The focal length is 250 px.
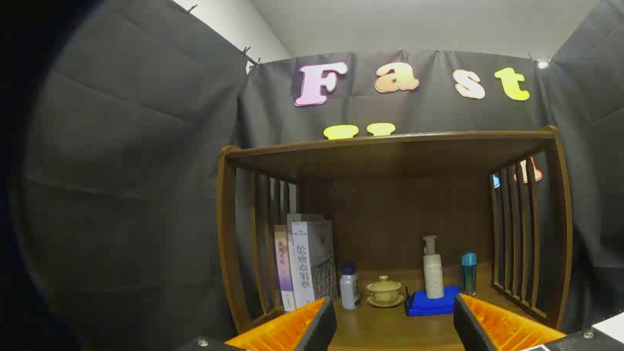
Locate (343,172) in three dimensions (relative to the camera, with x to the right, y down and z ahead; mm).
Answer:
(68, -8, 557)

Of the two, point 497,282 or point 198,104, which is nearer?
point 497,282

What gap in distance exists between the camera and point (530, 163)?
337mm

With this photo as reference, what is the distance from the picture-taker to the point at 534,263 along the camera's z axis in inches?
11.33

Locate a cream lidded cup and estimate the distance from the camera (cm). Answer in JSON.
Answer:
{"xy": [384, 290], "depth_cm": 48.4}

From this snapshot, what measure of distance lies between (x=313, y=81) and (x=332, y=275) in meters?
1.125

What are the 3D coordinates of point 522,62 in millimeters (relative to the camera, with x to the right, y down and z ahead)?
(1182, -852, 991)

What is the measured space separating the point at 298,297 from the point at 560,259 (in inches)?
19.08

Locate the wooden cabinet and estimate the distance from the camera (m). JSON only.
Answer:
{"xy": [394, 228], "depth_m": 0.623}

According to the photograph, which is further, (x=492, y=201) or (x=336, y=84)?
(x=336, y=84)

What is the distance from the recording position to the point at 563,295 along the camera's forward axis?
0.182m

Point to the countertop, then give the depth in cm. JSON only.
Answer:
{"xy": [391, 336], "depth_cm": 34.7}

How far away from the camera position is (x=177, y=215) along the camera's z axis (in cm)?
88.5

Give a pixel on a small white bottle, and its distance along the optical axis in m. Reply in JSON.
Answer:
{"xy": [349, 287], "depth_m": 0.502}

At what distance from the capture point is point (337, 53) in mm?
1366

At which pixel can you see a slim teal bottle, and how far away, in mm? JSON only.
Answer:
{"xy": [469, 273], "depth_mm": 448}

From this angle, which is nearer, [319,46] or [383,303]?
[383,303]

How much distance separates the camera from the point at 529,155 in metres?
0.335

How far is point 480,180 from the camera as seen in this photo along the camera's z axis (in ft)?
1.865

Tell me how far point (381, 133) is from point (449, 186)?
0.544 m

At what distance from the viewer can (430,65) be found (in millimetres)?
1155

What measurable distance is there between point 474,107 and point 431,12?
172.6cm

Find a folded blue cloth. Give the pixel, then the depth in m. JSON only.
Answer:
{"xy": [433, 302], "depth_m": 0.441}
